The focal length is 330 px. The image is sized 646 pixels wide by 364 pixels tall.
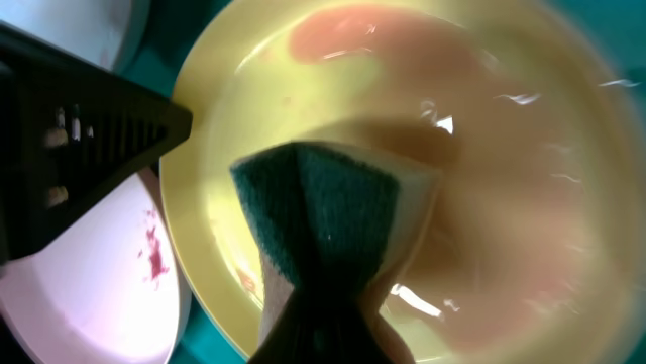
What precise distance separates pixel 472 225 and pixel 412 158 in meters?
0.034

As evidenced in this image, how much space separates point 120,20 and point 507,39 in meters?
0.182

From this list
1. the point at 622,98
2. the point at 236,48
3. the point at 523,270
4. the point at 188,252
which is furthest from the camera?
the point at 188,252

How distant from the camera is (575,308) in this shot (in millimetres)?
114

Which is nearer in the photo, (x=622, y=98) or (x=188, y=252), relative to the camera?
(x=622, y=98)

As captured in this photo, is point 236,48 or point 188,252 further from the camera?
point 188,252

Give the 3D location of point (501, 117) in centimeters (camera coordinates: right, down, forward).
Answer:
(6.2, -2.1, 11.1)

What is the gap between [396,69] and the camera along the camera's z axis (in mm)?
122

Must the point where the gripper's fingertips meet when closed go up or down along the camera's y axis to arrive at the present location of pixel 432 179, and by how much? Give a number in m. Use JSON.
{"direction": "up", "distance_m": 0.035}

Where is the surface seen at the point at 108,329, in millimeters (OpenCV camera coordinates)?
(-148, 103, 226)

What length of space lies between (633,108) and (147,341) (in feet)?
0.866

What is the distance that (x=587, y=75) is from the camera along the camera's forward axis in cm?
9.9

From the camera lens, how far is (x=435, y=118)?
0.395 feet

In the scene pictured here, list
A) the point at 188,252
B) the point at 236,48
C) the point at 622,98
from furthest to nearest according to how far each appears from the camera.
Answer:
the point at 188,252
the point at 236,48
the point at 622,98

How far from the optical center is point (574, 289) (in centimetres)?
11.3

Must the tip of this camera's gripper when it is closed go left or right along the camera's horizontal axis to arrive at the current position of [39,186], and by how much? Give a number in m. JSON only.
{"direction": "left", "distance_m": 0.085}

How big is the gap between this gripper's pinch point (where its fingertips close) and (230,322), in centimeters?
9.7

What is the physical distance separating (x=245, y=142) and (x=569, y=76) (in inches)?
5.01

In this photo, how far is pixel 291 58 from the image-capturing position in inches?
5.42

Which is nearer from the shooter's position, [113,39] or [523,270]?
[523,270]

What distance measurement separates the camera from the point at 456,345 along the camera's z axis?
13.7 cm

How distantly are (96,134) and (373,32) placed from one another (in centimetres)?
10.6

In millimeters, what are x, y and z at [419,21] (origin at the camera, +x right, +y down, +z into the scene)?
(35, -56, 115)

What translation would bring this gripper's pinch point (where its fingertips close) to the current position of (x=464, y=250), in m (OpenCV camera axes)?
(0.056, -0.008, 0.032)

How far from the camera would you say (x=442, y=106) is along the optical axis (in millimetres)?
118

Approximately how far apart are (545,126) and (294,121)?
0.094 metres

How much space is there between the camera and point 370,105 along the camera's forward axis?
129 mm
